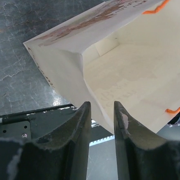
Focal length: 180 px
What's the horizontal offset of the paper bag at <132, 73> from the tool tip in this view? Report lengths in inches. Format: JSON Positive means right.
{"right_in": 2.1}
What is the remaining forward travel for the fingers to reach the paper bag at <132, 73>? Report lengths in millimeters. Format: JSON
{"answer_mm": 128}
